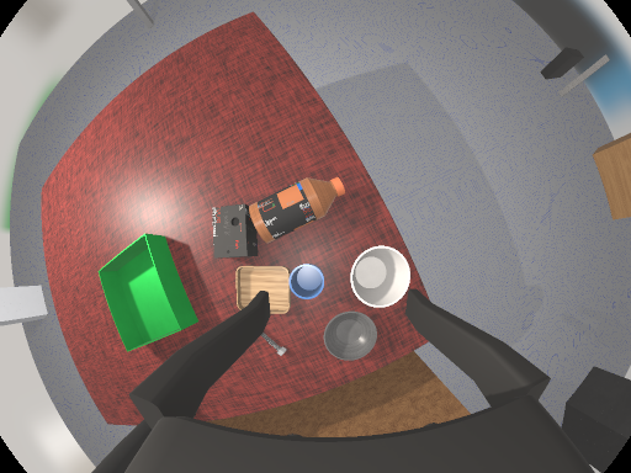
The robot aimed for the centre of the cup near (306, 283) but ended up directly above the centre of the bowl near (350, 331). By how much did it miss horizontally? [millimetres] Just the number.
118
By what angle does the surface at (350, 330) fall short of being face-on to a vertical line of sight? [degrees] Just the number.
0
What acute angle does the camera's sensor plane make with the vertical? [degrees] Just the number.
85
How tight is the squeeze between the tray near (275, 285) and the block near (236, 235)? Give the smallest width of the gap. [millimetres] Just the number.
16
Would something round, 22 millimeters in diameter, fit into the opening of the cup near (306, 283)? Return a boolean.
true
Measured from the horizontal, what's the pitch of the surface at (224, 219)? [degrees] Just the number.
1
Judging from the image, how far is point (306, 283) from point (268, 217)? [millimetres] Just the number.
132
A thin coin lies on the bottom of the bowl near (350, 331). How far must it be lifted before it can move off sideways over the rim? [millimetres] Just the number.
28
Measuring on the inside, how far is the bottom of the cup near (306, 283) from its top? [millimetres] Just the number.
55
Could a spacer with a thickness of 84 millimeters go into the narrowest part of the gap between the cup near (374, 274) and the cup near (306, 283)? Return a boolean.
false
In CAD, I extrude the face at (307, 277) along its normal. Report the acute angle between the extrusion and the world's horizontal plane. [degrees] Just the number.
90
